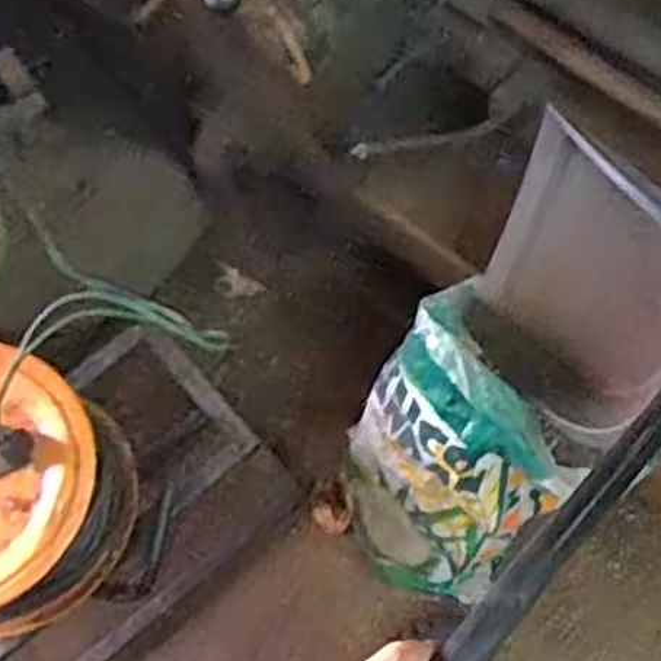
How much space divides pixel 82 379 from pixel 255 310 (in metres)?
0.458

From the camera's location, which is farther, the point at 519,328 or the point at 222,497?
the point at 222,497

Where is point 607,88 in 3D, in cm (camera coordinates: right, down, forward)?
(28.8, -25.1, 94.7)

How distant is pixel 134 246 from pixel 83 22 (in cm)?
30.3

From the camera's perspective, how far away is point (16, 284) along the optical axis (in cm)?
117.5

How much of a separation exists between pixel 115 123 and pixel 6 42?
0.462 ft

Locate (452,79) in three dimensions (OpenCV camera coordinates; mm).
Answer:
(131, -263, 989)

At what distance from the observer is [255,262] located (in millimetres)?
1559

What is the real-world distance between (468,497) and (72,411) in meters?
0.419

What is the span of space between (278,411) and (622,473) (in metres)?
0.976

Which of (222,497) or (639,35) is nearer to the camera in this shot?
(639,35)

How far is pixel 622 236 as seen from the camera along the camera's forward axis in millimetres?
803

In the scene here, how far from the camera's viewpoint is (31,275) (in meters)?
1.173

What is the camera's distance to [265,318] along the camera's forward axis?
5.210 ft

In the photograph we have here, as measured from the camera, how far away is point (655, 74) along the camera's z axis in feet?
3.022

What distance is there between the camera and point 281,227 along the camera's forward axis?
1.542 metres

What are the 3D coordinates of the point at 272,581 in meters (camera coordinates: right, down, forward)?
(-0.077, 0.368, 1.399)

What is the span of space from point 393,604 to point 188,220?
627 mm

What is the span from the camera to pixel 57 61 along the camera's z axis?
3.843ft

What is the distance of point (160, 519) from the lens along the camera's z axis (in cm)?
115.0

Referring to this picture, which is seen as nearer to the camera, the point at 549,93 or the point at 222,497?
the point at 549,93
